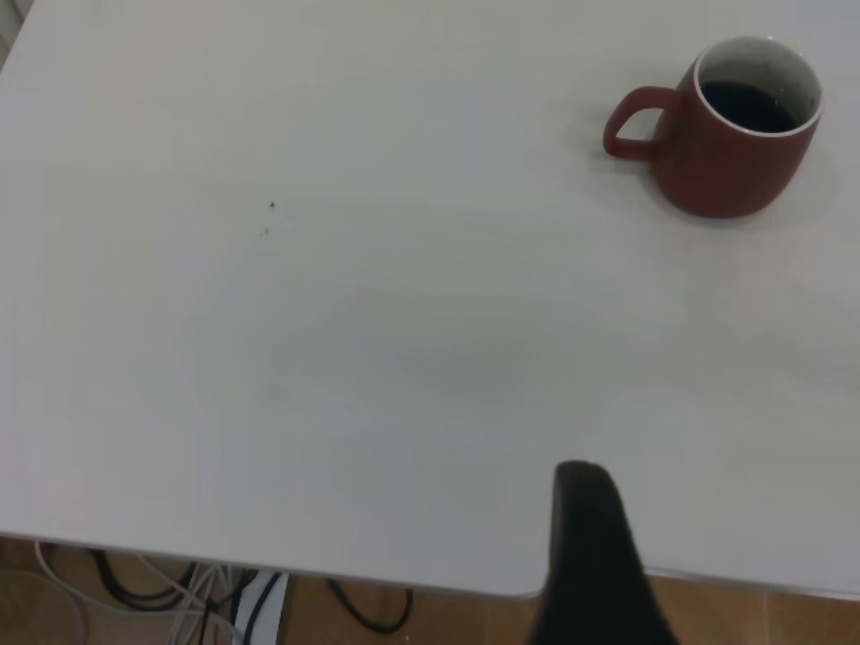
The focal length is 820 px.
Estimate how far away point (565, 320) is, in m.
0.520
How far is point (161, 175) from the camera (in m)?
0.560
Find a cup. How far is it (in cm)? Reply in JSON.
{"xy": [733, 128], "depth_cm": 47.6}
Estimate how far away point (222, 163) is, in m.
0.566
